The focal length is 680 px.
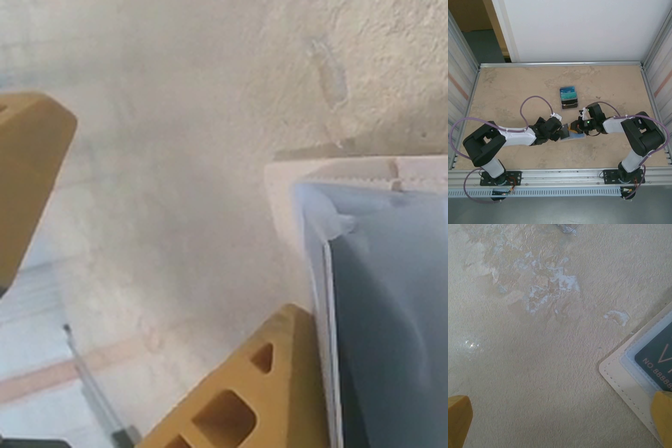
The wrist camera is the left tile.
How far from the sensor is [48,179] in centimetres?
21.2

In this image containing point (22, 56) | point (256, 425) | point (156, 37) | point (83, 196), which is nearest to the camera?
point (256, 425)

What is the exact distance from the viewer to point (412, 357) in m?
0.117

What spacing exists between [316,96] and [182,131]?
86mm

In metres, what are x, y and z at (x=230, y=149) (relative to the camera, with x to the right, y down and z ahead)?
(0.002, -0.019, 0.178)

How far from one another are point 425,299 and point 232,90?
8.0 centimetres

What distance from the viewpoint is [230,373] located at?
136mm

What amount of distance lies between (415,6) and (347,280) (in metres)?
0.055

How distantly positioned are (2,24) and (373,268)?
43.7 centimetres

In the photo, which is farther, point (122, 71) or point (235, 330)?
point (122, 71)

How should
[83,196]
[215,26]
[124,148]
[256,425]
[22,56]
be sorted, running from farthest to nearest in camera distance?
[22,56]
[83,196]
[124,148]
[215,26]
[256,425]

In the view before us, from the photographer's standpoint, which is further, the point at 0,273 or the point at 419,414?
the point at 0,273

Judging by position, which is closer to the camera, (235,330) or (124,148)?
(235,330)

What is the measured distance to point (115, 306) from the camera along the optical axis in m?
0.409

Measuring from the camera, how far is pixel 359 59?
114mm

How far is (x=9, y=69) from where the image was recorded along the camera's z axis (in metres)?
0.537

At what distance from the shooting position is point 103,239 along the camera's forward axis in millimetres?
380

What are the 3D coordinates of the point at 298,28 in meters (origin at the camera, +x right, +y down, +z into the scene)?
(0.014, -0.037, 0.131)

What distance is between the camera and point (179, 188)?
0.229 metres

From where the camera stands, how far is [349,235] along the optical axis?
0.127 m

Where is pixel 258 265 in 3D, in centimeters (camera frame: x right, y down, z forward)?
(0.9, 1.1, 18.2)

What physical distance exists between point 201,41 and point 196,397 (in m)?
0.091
